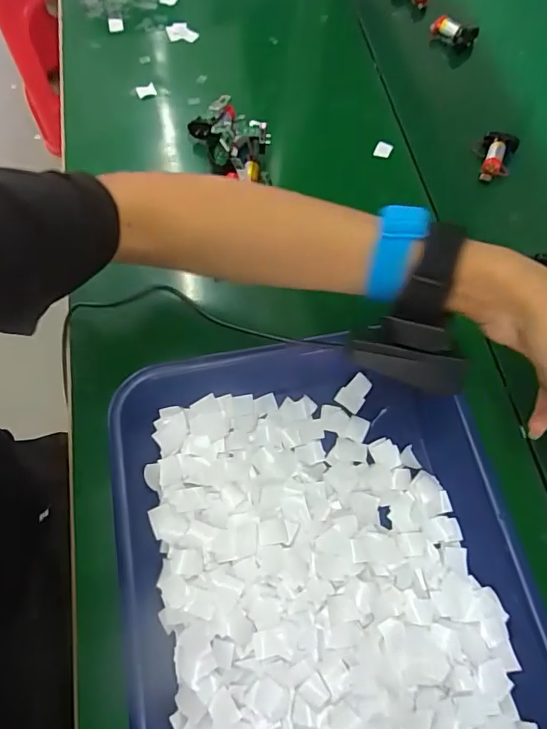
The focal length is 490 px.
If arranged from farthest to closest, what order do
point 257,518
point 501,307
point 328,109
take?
point 328,109, point 257,518, point 501,307

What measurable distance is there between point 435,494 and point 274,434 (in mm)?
123

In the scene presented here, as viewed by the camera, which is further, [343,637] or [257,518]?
[257,518]

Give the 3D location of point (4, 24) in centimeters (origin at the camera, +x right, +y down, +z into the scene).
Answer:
(-70.6, -89.0, 126.1)

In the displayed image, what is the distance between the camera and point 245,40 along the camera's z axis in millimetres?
542

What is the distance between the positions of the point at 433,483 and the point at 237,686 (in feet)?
0.604

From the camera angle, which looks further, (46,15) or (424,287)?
(46,15)

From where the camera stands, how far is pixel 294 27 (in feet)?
1.846

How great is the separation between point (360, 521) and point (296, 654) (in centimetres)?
9.1

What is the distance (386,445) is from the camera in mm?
363

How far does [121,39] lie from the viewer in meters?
0.551

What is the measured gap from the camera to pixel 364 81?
522mm

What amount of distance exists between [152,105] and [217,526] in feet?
1.413

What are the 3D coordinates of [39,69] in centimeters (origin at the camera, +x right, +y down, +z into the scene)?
(-64.9, -81.7, 133.7)

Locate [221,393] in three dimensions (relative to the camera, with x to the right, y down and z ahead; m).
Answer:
(-0.039, 0.022, 0.369)

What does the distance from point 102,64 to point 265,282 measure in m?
0.401

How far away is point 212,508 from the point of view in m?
0.337

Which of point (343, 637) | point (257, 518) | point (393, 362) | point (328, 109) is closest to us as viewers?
point (343, 637)

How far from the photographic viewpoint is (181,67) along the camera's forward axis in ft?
1.743

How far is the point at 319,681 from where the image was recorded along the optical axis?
0.296 m

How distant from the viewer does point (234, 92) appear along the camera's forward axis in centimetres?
52.1

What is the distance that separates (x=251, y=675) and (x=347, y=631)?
65 millimetres

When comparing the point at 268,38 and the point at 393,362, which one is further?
the point at 268,38
